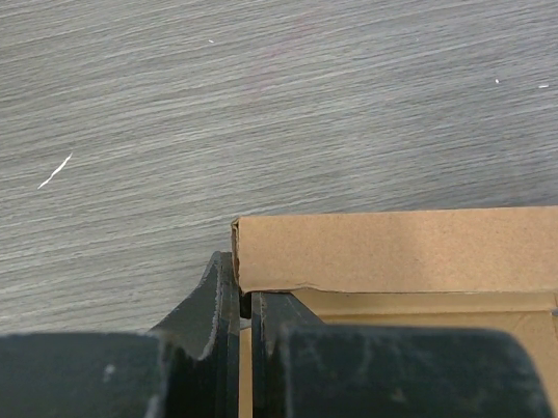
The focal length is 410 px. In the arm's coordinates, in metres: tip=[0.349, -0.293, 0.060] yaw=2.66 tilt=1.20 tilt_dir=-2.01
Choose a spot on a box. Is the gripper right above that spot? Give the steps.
Box: pixel (492, 268)
Where the gripper would land: (244, 267)
Offset right in the image ≈ 0.068 m
Offset up in the image ≈ -0.011 m
Image right, in the arm's axes = (cos(yaw), sin(yaw)) = (cos(2.66), sin(2.66)) = (-0.886, 0.463)
Image up, in the arm's axes = (-sin(yaw), cos(yaw)) = (-0.463, -0.886)
Move = offset right * image right + offset up * image up = 0.068 * (-0.886, 0.463) + (-0.011) * (-0.463, -0.886) = (-0.055, 0.041) m
Goal = tip + move = (0.349, -0.293) + (-0.055, 0.041) = (0.294, -0.252) m
Length of the move = sqrt((-0.055)^2 + 0.041^2) = 0.069 m
Lined up (within 0.02 m)? 0.069 >= 0.02, so no
